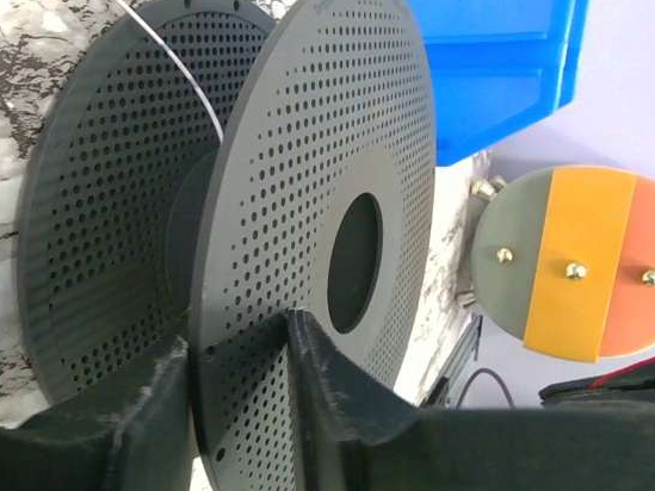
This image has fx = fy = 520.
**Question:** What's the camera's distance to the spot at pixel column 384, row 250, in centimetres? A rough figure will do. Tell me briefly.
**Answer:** It's roughly 22 cm from the lens.

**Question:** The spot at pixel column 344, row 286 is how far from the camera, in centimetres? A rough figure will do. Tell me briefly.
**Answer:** It's about 20 cm away.

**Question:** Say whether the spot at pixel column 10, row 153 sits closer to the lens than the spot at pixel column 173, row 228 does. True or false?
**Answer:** True.

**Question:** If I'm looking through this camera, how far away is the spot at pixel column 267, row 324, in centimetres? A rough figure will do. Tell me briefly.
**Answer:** I'd say 14 cm.

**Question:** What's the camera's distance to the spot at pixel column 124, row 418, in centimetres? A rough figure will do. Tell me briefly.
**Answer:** The spot at pixel column 124, row 418 sits about 7 cm away.

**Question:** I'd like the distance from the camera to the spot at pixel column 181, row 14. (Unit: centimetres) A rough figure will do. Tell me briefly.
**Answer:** I'd say 18 cm.

